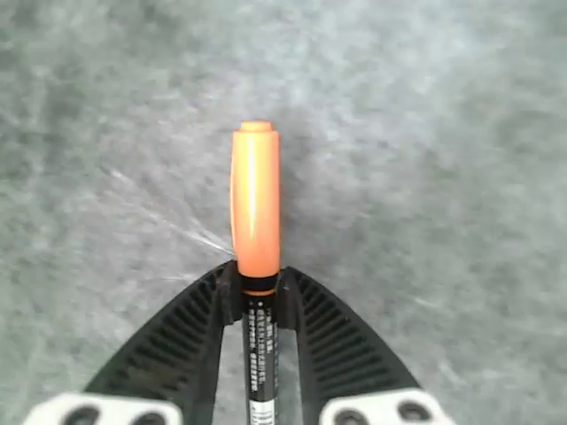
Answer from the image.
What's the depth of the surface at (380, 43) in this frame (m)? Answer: 0.112 m
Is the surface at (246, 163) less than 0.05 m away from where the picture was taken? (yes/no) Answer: no
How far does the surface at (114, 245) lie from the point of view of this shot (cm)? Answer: 12.2 cm
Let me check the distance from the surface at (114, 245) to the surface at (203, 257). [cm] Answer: 2.7 cm
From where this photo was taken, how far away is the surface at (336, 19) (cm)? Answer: 11.1 cm
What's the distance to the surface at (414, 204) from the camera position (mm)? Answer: 120 mm
